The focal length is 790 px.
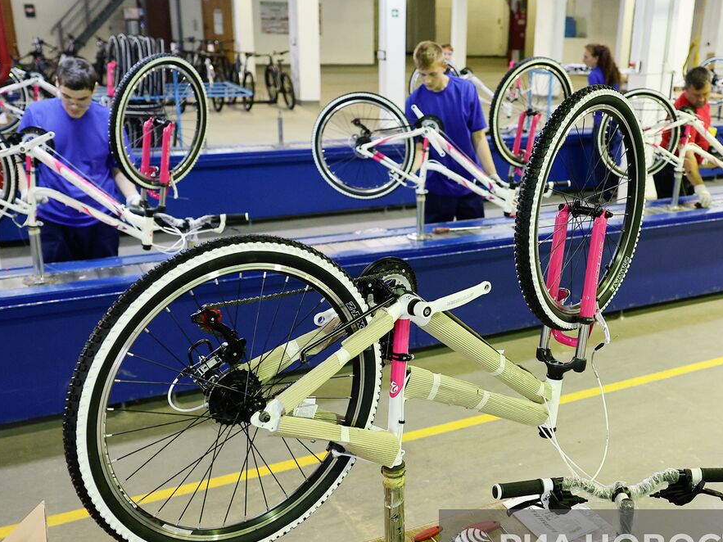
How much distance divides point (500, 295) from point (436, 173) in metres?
0.95

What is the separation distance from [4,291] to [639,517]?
3.00 metres

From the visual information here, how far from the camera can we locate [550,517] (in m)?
2.14

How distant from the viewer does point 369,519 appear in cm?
325

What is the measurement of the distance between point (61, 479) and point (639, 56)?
5.44m

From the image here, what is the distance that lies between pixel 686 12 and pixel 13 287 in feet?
18.2

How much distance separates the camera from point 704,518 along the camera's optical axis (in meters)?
3.19

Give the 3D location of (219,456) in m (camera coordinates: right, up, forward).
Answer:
(-0.67, -0.88, 3.80)

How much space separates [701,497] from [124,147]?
131 inches

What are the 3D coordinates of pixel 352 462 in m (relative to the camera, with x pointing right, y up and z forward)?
(-0.02, -0.47, 1.94)

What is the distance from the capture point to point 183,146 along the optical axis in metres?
6.71

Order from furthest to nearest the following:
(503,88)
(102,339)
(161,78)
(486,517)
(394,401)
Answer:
1. (161,78)
2. (503,88)
3. (486,517)
4. (394,401)
5. (102,339)

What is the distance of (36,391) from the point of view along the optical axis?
399 cm

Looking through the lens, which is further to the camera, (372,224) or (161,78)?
(161,78)

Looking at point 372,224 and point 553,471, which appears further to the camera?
point 372,224

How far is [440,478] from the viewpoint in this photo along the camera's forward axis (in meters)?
3.51

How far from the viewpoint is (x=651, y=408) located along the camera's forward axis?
13.5 feet

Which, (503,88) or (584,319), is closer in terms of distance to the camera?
(584,319)

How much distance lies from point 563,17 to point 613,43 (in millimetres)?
9973

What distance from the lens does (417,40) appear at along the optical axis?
23.7 metres

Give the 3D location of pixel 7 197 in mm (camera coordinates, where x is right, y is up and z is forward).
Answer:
(-1841, 378, 4378)

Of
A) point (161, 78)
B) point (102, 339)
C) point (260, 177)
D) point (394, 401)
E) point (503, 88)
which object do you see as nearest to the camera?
point (102, 339)

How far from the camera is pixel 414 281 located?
1.90 m
